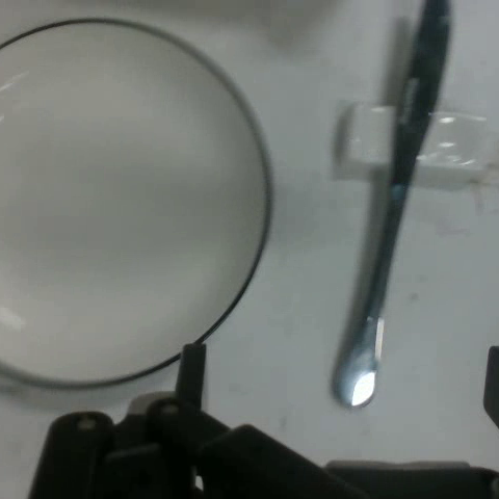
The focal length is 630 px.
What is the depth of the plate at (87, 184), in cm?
32.8
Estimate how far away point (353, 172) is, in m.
0.340
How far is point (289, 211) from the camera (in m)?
0.337
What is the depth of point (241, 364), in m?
0.328
